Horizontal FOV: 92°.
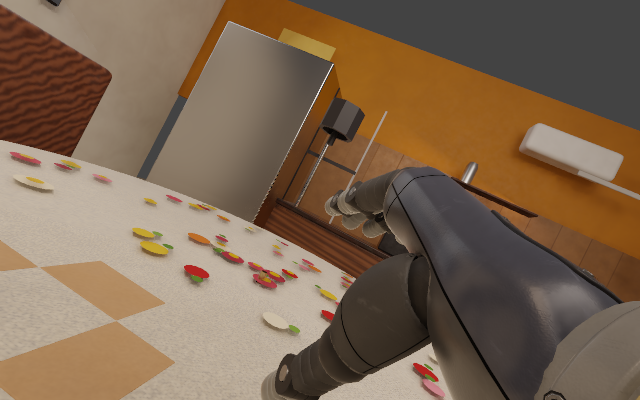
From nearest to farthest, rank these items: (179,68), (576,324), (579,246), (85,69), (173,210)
(576,324), (173,210), (85,69), (579,246), (179,68)

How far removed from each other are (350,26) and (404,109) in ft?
4.25

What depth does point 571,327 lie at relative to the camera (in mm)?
62

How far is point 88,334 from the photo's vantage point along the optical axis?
0.32 metres

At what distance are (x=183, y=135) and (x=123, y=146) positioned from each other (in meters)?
2.02

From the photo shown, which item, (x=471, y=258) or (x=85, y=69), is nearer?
(x=471, y=258)

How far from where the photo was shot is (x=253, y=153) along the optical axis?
2277mm

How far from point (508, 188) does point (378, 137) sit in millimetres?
1540

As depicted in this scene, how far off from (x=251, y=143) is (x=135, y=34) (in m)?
2.27

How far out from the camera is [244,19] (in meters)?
4.17

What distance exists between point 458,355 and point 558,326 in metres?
0.02

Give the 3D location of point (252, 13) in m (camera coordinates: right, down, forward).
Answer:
(-0.909, -2.512, 4.161)

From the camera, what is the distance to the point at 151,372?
0.32 meters

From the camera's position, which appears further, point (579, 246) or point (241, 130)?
point (579, 246)

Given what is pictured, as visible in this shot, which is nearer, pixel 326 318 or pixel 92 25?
pixel 326 318

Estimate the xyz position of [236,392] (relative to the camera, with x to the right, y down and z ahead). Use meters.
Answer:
(-0.094, 0.217, 0.348)

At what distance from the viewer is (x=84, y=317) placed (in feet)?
1.13

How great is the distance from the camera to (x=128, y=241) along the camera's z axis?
1.956ft

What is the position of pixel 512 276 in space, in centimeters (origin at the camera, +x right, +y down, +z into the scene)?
(4.4, 1.8, 7.1)

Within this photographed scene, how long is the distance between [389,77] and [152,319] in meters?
3.88

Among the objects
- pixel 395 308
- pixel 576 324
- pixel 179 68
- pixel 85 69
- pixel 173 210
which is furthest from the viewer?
pixel 179 68

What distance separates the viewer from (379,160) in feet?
11.96

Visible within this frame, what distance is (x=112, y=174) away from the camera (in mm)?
1060
